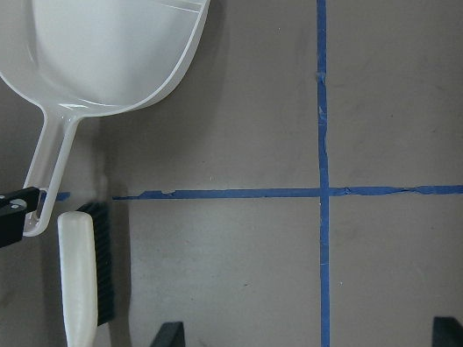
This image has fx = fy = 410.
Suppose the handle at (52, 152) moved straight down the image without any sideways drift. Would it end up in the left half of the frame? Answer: yes
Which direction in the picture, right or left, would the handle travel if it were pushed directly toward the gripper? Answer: right
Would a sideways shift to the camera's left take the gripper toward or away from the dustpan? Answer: toward
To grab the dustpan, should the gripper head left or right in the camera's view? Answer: left
